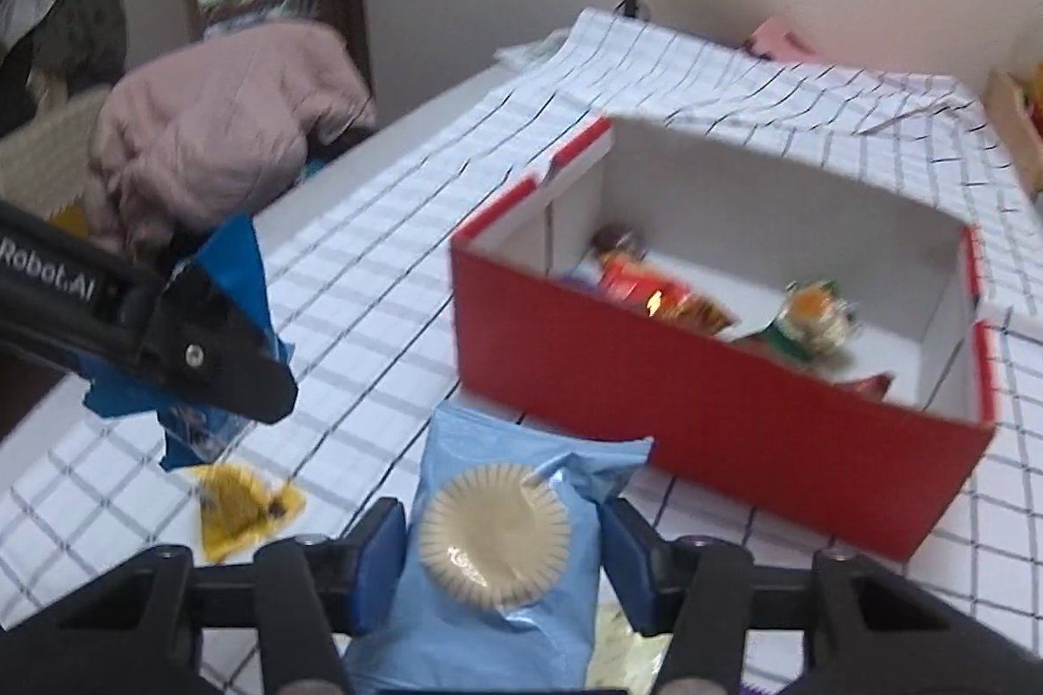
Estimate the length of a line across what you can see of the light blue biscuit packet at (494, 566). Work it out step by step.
Real size ≈ 4.0 cm
Opposite edges: (408, 543), (597, 595)
Apparent size = √((597 - 408)² + (595 - 543)²) = 196 px
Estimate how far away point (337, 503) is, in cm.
33.3
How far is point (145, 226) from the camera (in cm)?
104.1
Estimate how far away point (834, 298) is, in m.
0.406
